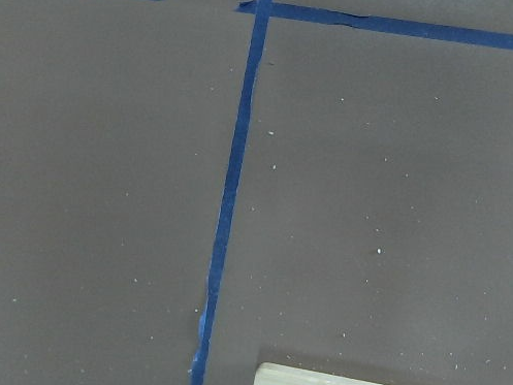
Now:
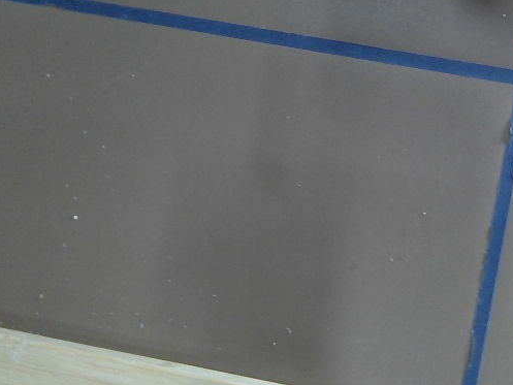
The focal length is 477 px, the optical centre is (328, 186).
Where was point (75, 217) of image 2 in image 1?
[379, 250]
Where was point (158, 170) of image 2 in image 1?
[469, 199]
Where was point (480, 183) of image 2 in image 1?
out of view
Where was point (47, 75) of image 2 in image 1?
[342, 100]
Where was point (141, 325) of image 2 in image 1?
[457, 366]
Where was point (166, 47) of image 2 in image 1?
[474, 66]
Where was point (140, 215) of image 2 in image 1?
[451, 248]
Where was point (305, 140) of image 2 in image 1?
out of view
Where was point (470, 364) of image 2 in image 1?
out of view
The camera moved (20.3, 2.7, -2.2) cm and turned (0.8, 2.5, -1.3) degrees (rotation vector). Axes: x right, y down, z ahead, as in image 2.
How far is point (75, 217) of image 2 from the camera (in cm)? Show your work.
Match in image 1: (379, 250)
Lens distortion: small
Corrected for the turn = (379, 250) rotated by (-0.8, -2.5, 1.3) degrees = (357, 257)
Parallax in x = 357 - 75 = 282 px
Pixels from centre = 357 - 328 = 29 px
Depth = (focal length × move right - pixels from centre × move ahead) / parallax = (477 × 20.3 - 29 × (-2.2)) / 282 = (9683.1 - (-63.8)) / 282 = 9746.9 / 282 = 34.6 cm
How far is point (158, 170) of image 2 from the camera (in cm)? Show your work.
Match in image 1: (469, 199)
Lens distortion: small
Corrected for the turn = (469, 199) rotated by (-0.8, -2.5, 1.3) degrees = (446, 208)
Parallax in x = 446 - 158 = 288 px
Pixels from centre = 446 - 328 = 118 px
Depth = (focal length × move right - pixels from centre × move ahead) / parallax = (477 × 20.3 - 118 × (-2.2)) / 288 = (9683.1 - (-259.6)) / 288 = 9942.7 / 288 = 34.5 cm
